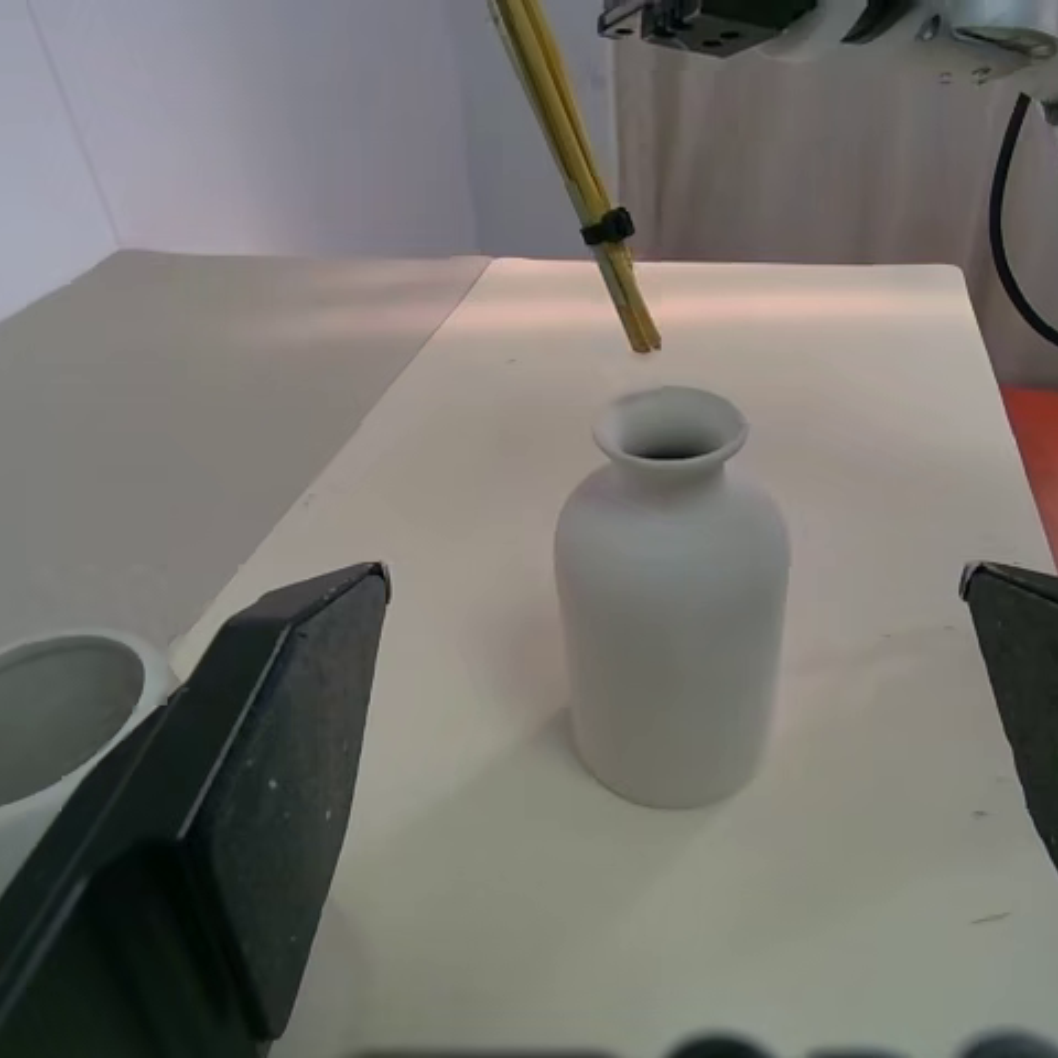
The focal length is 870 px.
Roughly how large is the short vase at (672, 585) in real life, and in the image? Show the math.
Physical size ≈ 14.7 cm
Opposite edges: (672, 386), (672, 807)
Size in the image = 807 - 386 = 421 px
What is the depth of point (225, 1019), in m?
0.07
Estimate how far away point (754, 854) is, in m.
0.29
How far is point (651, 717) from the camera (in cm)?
28.4
